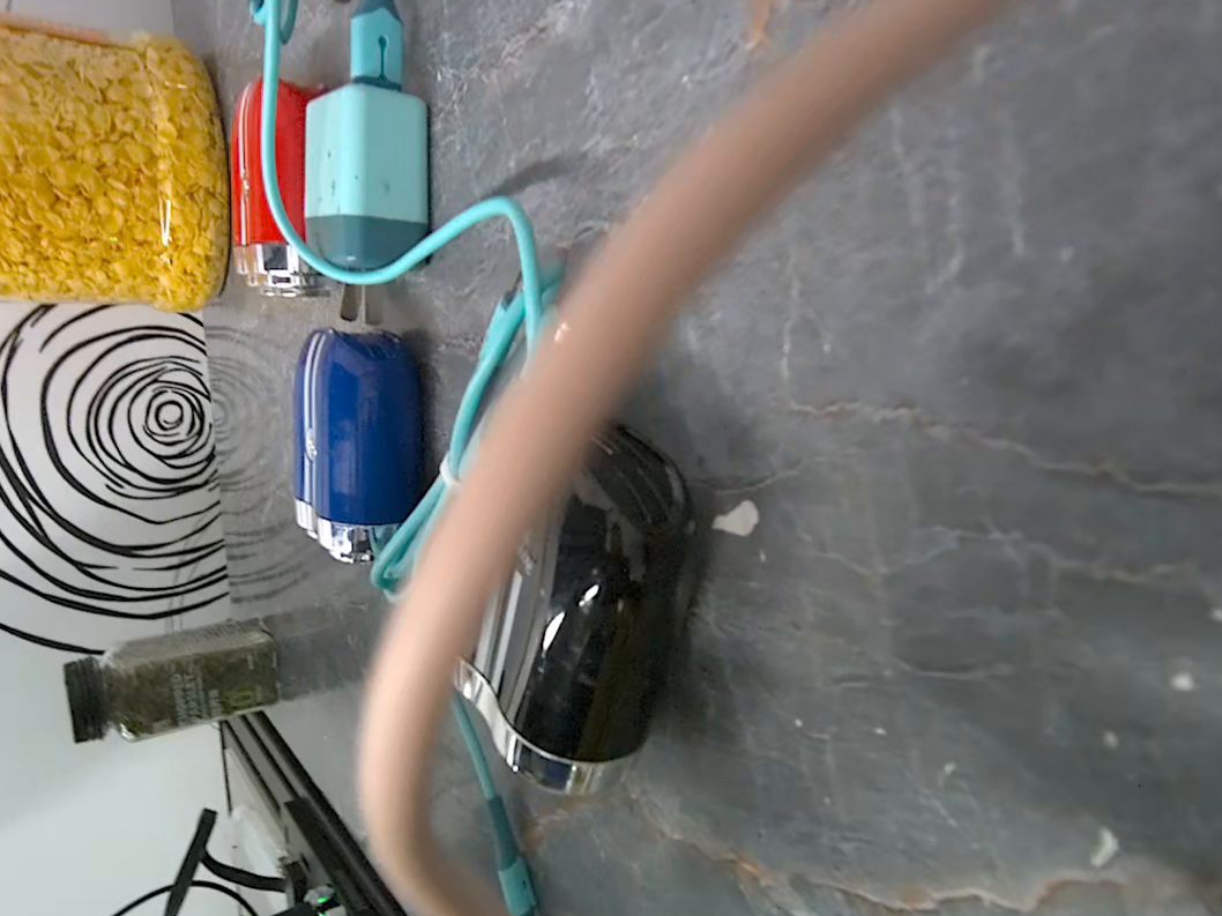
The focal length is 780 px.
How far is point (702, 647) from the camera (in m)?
0.160
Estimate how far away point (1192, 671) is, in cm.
9.1
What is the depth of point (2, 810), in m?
0.561
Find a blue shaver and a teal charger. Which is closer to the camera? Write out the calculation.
Blue shaver: pixel (360, 464), depth ≈ 24.1 cm
Teal charger: pixel (369, 118), depth ≈ 21.5 cm
Comparison: 21.5 < 24.1
Closer to the camera: teal charger
